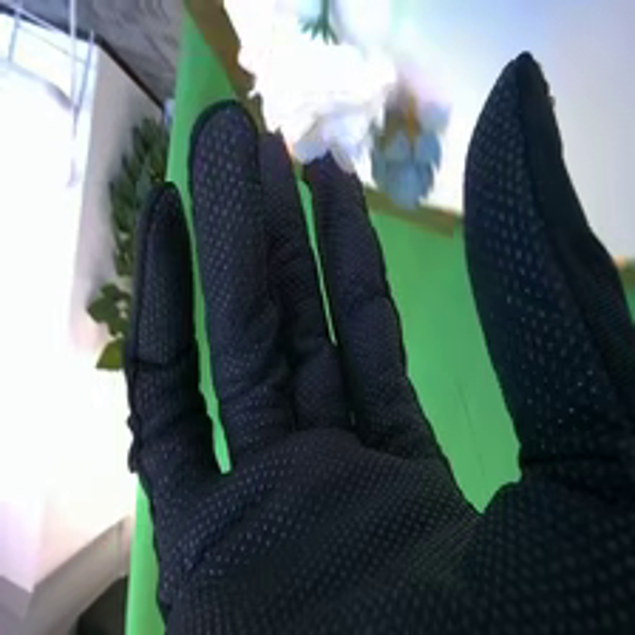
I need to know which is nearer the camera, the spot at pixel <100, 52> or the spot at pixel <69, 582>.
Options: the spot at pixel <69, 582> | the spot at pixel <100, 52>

the spot at pixel <100, 52>

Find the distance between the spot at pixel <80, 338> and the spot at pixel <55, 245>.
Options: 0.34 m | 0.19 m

0.34 m

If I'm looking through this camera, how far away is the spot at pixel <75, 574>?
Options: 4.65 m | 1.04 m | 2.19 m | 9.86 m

2.19 m

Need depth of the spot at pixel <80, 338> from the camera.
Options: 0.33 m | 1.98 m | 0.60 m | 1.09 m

1.98 m

